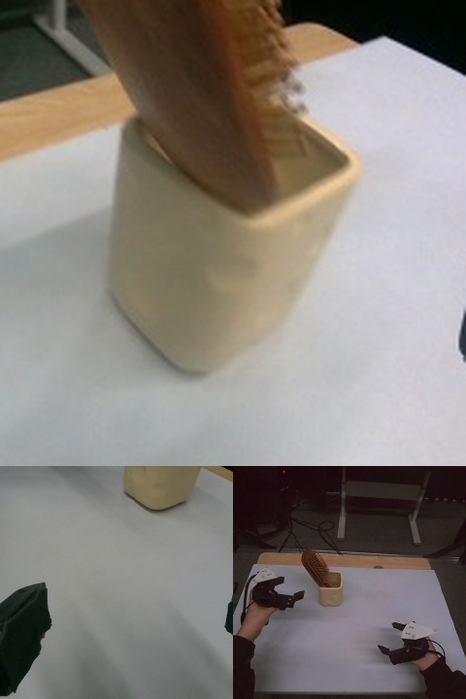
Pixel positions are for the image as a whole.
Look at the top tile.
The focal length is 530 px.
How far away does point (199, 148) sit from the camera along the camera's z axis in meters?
0.170

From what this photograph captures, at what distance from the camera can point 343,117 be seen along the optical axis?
483 mm

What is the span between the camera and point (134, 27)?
14.3 cm

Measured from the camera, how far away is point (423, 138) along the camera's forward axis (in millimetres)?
483

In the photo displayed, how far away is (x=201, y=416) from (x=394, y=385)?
108 mm

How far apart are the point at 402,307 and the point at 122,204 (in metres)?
0.193

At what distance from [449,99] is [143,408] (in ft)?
1.470

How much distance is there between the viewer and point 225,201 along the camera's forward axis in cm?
19.1

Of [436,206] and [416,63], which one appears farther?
[416,63]

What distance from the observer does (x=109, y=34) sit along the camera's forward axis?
155 mm

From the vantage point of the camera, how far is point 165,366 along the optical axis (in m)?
0.266

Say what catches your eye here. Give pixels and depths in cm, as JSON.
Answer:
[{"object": "brush", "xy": [191, 49], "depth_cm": 13.4}, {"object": "cup", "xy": [220, 259], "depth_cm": 20.2}]

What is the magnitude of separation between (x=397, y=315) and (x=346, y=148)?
13.5 cm

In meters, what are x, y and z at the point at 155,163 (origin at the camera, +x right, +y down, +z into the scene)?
(-0.030, -0.027, 0.202)

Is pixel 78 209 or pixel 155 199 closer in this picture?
pixel 155 199

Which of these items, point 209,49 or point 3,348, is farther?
point 3,348

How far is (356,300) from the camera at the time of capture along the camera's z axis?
0.329m

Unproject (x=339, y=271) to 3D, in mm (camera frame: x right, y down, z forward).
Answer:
(65, 24, 344)
